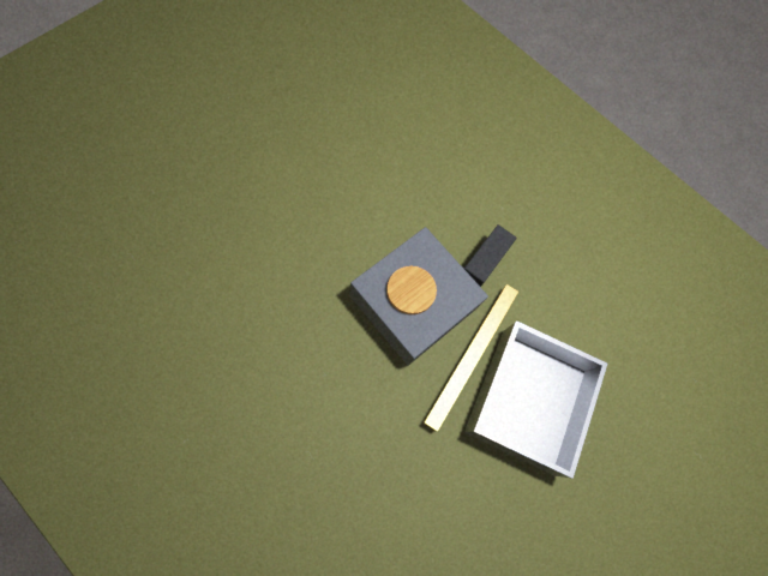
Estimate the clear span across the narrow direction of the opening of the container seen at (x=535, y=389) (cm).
8.1
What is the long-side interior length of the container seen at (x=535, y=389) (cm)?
9.8
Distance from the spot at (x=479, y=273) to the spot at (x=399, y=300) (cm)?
8.6
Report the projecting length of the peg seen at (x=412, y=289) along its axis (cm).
0.7
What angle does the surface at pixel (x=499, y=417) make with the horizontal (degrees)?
0
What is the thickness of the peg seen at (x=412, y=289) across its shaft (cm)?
4.4
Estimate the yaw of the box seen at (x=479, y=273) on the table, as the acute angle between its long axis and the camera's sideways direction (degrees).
53
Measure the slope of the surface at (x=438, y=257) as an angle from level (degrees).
0
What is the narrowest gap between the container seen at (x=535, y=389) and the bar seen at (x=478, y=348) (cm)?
0.9
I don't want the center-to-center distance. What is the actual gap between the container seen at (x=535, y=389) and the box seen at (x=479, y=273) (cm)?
4.6
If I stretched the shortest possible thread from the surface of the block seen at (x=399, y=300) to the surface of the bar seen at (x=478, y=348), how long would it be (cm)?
1.1
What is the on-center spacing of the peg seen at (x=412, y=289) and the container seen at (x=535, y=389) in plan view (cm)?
14.6
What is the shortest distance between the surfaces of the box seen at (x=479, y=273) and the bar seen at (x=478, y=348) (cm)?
1.9
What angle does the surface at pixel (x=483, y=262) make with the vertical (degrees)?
90
